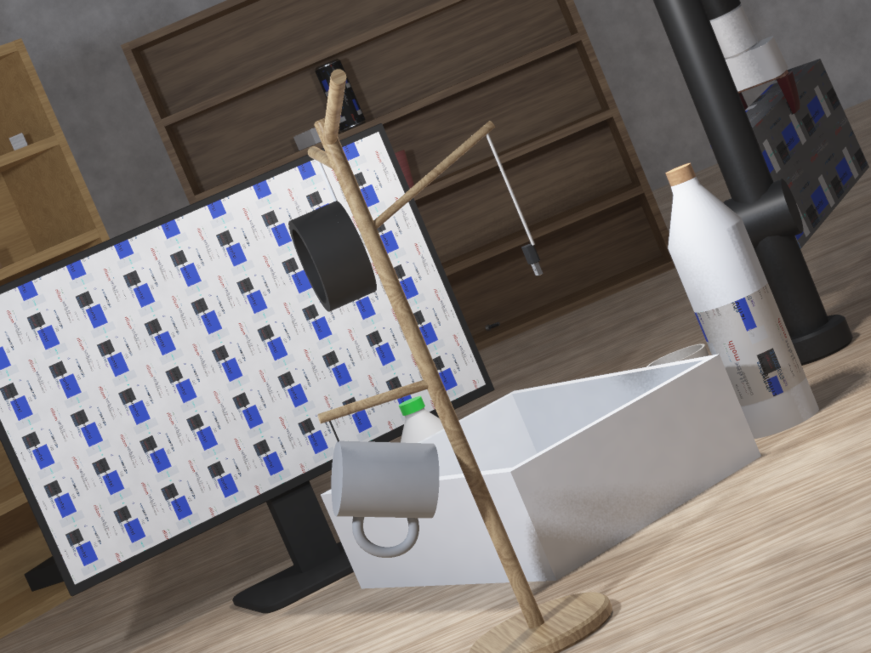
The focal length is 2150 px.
What's the camera's distance to the monitor at pixel (x=215, y=374)? Use cm. A rough figure will do. Use a full sentence. The distance between the camera and the monitor at pixel (x=215, y=374) comes out to 263 centimetres.
Which object has the greater depth, the bottle at pixel (x=737, y=308) or the USB stick at pixel (x=532, y=258)? Use a full sentence. In this photo, of the bottle at pixel (x=737, y=308) and the USB stick at pixel (x=532, y=258), the more distant one is the bottle.
what depth is the point at (x=435, y=434) at
Use cm. A rough figure will do. Use a full sentence. The distance from the camera to the point at (x=435, y=434) is 256 centimetres.
Camera distance of the mug at pixel (x=384, y=487)? Use cm. A rough figure will do. Use a full sentence. The mug at pixel (x=384, y=487) sits 189 centimetres from the camera.
What is the Euclidean distance between the bottle at pixel (x=737, y=308) and the monitor at pixel (x=215, y=374)? Use cm. A rough figure will do. Use a full sentence. The distance separating the bottle at pixel (x=737, y=308) and the monitor at pixel (x=215, y=374) is roughly 66 centimetres.
Measure how far the point at (x=112, y=405) and the point at (x=38, y=287) are from each other. Use cm. A rough figure will do. Use a full sentence. The distance of the point at (x=112, y=405) from the point at (x=38, y=287) is about 17 centimetres.
Find the distance between the point at (x=238, y=39) and the camera. Use cm. A rough figure will do. Use a full sentence. From where the picture was taken, the point at (x=238, y=39) is about 420 centimetres away.
